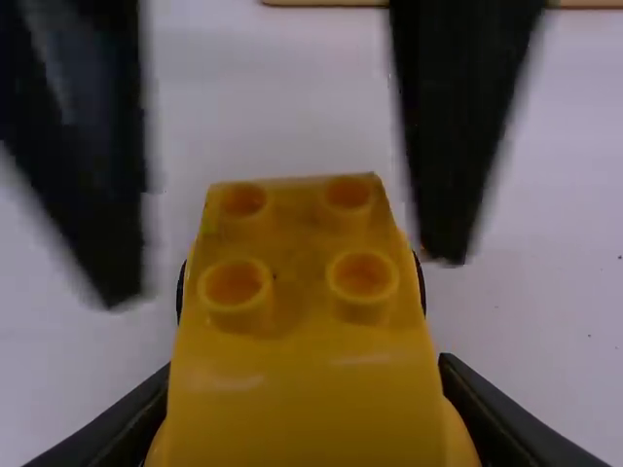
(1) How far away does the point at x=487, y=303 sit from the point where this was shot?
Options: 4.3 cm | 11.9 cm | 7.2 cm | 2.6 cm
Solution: 11.9 cm
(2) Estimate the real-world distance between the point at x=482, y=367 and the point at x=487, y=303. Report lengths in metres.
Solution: 0.023 m
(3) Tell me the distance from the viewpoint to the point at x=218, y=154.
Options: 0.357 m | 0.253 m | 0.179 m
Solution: 0.179 m
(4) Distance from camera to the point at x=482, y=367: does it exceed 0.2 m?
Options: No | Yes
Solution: No
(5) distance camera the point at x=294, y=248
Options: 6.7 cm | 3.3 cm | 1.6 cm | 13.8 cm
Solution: 6.7 cm
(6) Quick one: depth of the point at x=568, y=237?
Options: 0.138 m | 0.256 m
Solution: 0.138 m
